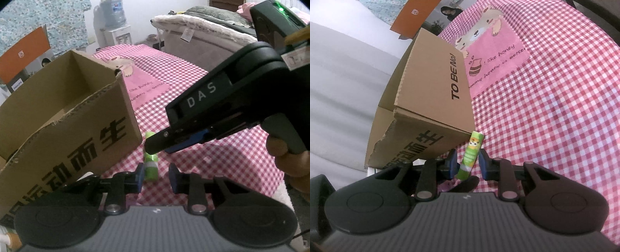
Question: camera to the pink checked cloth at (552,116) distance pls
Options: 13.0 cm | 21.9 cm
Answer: 13.0 cm

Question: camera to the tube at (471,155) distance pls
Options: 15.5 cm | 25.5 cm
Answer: 15.5 cm

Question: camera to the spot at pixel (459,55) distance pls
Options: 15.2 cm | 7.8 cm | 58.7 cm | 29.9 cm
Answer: 29.9 cm

